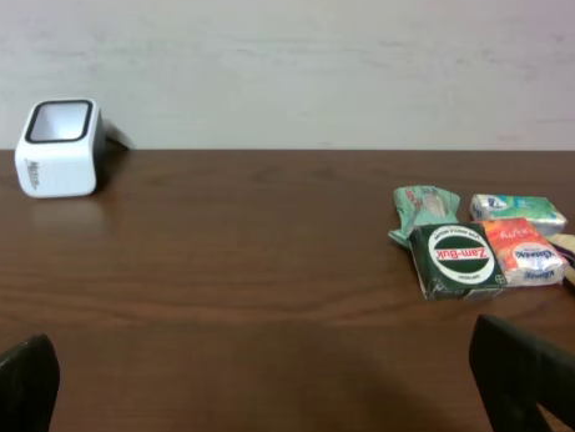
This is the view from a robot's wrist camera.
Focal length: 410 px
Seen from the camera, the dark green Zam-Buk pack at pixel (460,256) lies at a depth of 35.5 cm.
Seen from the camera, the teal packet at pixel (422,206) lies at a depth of 42.8 cm.
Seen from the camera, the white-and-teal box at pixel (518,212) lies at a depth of 43.1 cm.
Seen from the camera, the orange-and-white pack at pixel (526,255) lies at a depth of 36.8 cm.
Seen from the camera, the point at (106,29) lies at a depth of 50.5 cm.
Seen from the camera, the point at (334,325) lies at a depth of 32.5 cm.
